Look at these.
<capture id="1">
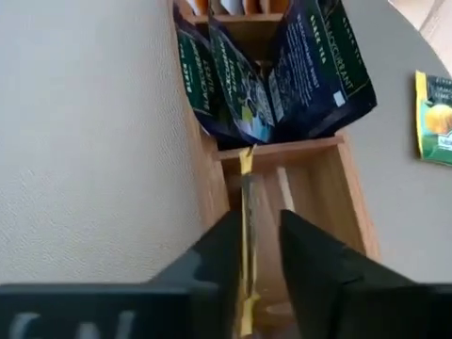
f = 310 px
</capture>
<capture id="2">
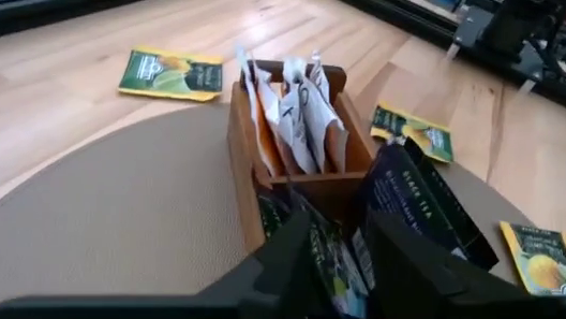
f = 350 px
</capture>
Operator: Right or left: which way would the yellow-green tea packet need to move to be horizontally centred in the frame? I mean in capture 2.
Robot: Left.
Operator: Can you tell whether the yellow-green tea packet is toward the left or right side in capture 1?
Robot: Right.
